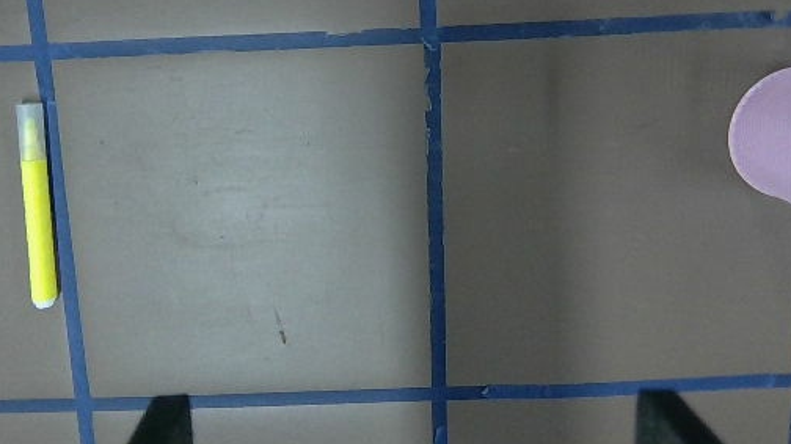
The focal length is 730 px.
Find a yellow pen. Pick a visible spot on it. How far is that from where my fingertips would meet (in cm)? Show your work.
Where the fingertips would meet: at (409, 408), depth ~ 16.0 cm
Yellow pen: at (43, 278), depth ~ 46.8 cm
Forward = object depth - fingertip depth = 46.8 - 16.0 = 30.8 cm
Right of the fingertips ~ -21.1 cm
Down from the fingertips ~ 2.7 cm
Total distance = sqrt(forward**2 + right**2 + down**2) = sqrt(30.8**2 + (-21.1)**2 + 2.7**2) = 37.4 cm
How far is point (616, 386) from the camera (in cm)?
48.8
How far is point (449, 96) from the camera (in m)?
0.45
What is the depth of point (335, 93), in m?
0.45
